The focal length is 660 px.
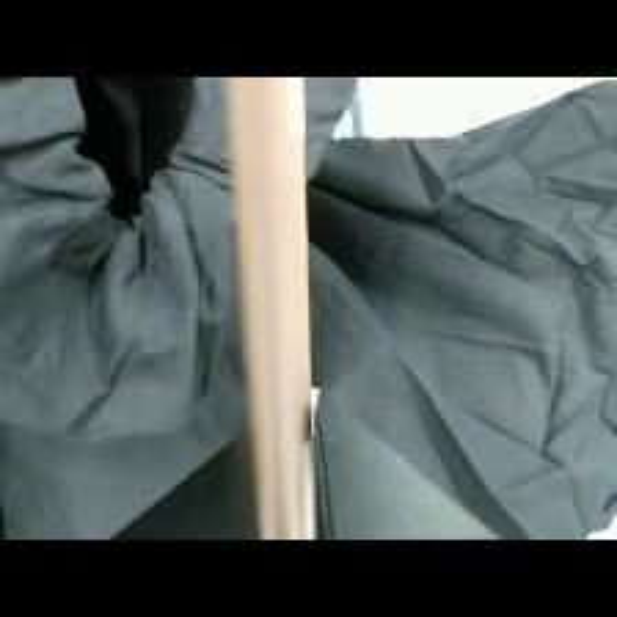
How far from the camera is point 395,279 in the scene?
12.17 inches

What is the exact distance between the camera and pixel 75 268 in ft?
0.80

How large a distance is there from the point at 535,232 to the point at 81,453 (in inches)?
8.60

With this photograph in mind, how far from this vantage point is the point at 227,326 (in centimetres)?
25.7

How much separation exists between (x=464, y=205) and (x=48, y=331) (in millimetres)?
187

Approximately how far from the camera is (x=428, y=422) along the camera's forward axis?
0.27m

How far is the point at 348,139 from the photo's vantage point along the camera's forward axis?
0.31 m

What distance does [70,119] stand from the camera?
229 mm

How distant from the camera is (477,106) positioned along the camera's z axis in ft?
1.10

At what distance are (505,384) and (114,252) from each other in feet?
0.59

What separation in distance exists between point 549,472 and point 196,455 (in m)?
0.15

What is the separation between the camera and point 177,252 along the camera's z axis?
25.3cm

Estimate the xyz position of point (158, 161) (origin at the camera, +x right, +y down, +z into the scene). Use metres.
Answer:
(-0.052, -0.063, 0.264)

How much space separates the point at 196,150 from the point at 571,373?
19.6 cm

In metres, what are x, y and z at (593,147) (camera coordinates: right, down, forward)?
(0.146, -0.082, 0.316)

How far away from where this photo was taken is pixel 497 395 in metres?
0.30

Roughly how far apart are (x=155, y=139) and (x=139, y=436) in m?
0.12

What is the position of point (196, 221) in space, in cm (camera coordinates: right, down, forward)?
(-3.5, -3.8, 25.7)
